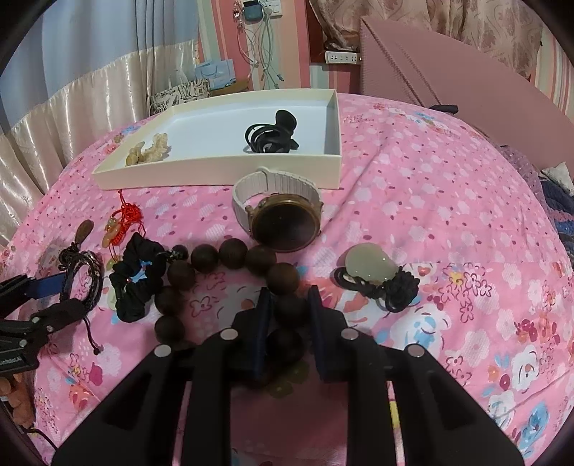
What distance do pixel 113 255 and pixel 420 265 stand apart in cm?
25.0

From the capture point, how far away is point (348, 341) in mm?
70

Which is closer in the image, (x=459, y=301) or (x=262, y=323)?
(x=262, y=323)

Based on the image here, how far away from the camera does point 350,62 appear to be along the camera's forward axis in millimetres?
731

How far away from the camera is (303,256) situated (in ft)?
0.473

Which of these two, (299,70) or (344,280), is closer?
(344,280)

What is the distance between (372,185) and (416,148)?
0.109 metres

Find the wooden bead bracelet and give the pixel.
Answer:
(230, 273)

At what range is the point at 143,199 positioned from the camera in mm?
207

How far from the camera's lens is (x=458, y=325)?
0.320ft

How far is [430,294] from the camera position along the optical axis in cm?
11.4

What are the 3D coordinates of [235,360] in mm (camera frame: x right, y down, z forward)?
(-18, 43, 66)

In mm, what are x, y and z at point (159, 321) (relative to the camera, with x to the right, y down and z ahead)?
(-73, 49, 105)

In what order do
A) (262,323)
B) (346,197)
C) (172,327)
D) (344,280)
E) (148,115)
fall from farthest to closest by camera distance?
(148,115) > (346,197) > (344,280) > (172,327) > (262,323)

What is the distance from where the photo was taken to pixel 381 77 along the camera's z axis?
27.19 inches

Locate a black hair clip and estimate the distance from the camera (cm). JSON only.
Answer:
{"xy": [270, 138], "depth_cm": 20.6}

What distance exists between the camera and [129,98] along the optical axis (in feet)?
1.559

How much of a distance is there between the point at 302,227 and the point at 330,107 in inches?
11.28

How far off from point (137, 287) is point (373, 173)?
210 millimetres
